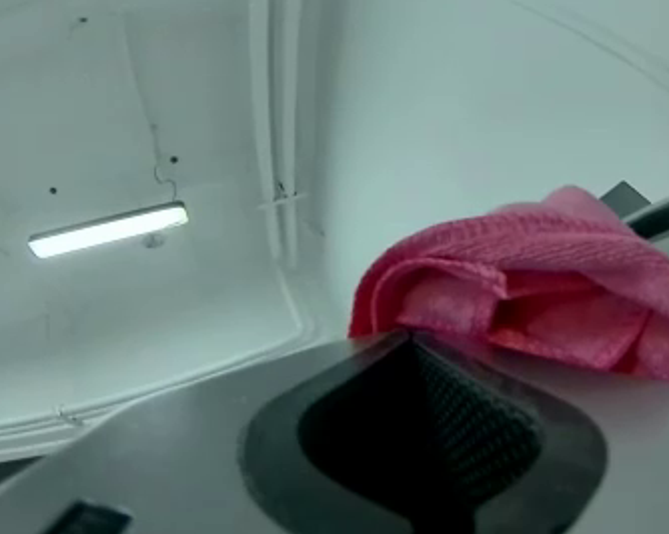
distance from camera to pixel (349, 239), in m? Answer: approximately 2.267 m
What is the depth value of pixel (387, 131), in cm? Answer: approximately 131.5 cm
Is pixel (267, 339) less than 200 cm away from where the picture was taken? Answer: no
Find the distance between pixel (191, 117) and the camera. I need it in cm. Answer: approximately 200.9 cm
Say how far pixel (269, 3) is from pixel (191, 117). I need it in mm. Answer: approximately 1155 mm
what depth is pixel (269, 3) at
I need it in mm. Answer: approximately 1124 mm
